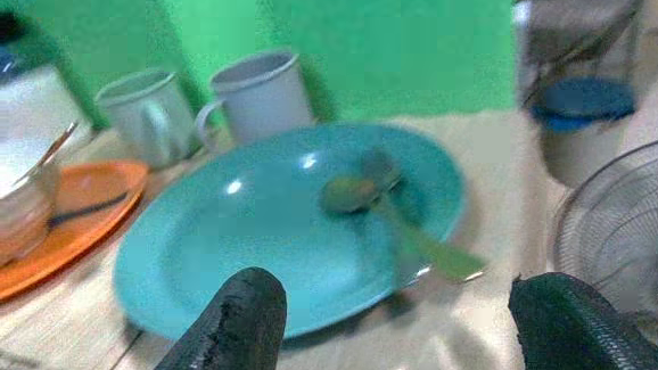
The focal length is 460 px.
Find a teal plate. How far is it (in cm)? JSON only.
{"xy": [284, 225], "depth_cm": 32.6}
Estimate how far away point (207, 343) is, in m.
0.069
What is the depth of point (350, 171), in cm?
35.4
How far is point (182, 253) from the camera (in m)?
0.310
